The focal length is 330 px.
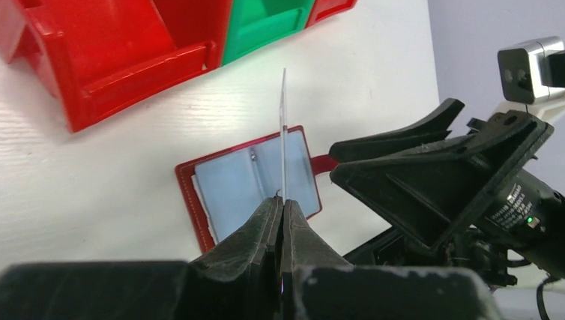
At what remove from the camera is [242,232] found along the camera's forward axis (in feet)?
0.324

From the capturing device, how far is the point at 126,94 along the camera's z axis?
20.5 centimetres

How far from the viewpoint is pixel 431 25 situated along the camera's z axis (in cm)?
73.4

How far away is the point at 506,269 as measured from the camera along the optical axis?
400 millimetres

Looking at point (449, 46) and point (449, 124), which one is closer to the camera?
point (449, 124)

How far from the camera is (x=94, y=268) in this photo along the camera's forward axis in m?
0.034

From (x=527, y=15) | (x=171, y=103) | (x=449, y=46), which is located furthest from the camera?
(x=449, y=46)

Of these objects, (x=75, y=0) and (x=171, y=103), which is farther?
(x=171, y=103)

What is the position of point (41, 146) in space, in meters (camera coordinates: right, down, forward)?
(-0.147, -0.008, 0.202)

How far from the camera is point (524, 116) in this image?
0.608 ft

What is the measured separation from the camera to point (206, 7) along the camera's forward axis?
0.746 ft

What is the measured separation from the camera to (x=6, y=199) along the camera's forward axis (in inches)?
7.43

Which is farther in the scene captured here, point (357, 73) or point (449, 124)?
point (357, 73)

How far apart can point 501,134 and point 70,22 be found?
0.278 m

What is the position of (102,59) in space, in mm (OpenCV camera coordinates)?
(-124, -69, 228)

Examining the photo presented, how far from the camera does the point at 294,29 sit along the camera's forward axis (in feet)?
1.071

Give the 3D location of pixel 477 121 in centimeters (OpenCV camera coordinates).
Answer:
(16.2, -3.2, 26.3)

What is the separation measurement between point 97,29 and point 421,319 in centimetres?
26.4

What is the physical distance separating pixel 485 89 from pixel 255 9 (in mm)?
573

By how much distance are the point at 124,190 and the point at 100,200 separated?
0.053 feet

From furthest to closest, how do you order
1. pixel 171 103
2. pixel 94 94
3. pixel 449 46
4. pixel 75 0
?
pixel 449 46, pixel 171 103, pixel 75 0, pixel 94 94

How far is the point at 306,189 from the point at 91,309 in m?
0.333

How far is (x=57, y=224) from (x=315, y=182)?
0.811ft
